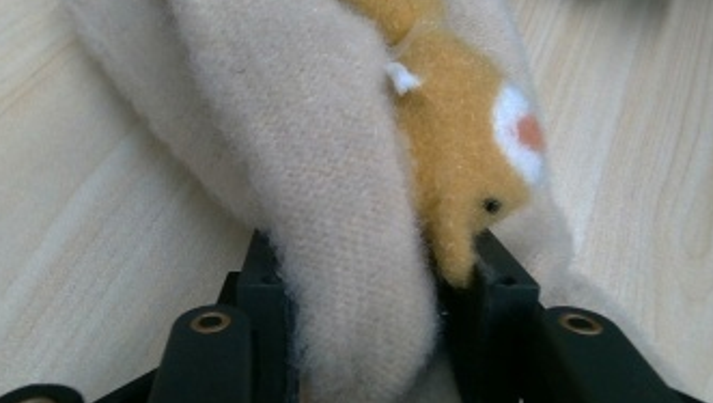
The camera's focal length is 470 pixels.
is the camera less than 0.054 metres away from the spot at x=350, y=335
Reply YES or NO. NO
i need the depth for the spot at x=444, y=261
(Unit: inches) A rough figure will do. About 3 inches.
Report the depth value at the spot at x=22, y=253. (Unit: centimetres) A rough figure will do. Approximately 10 centimetres.
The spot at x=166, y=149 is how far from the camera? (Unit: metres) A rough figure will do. 0.12 metres.
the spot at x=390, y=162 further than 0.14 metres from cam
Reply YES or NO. NO
